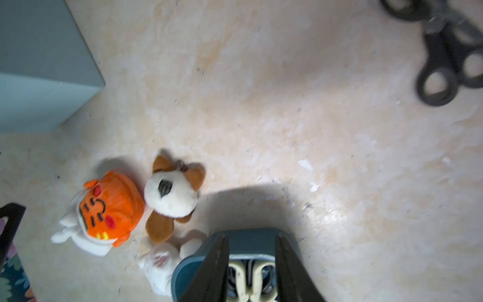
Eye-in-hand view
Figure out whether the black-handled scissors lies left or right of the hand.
right
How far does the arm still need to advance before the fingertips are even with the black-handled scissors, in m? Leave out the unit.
0.125
